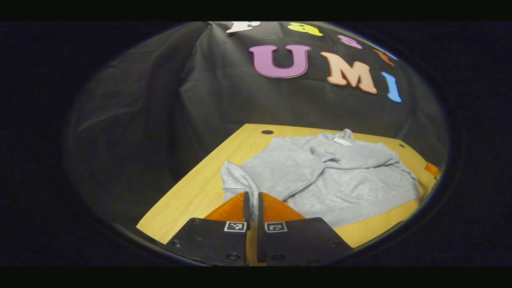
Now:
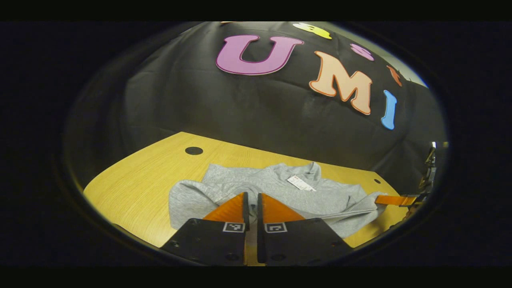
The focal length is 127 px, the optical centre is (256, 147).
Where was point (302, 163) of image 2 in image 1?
[340, 132]
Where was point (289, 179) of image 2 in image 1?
[333, 139]
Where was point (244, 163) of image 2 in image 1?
[302, 137]
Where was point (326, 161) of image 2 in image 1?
[355, 131]
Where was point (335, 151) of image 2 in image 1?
[359, 123]
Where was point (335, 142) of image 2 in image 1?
[358, 116]
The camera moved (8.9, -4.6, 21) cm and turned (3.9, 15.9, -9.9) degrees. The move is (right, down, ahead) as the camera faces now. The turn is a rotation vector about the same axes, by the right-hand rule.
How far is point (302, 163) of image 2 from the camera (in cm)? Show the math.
Same point in image 1: (340, 132)
Lens distortion: too large to triangulate
Estimated depth ≈ 49.7 cm
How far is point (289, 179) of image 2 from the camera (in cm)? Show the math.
Same point in image 1: (333, 139)
Lens distortion: too large to triangulate
Estimated depth ≈ 31.8 cm
